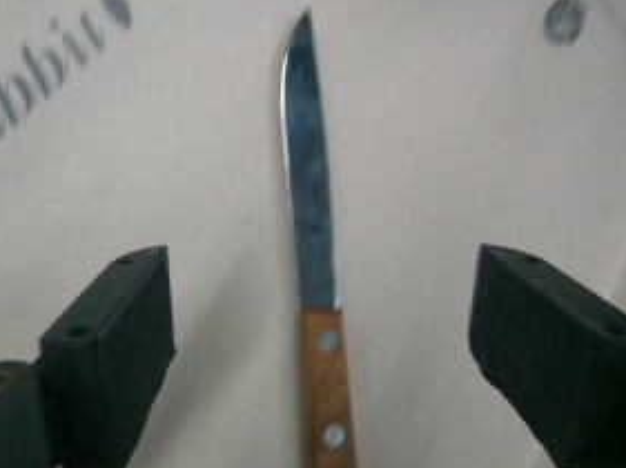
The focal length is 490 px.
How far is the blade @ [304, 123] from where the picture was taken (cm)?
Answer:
roughly 17 cm
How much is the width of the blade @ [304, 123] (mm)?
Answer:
roughly 14 mm
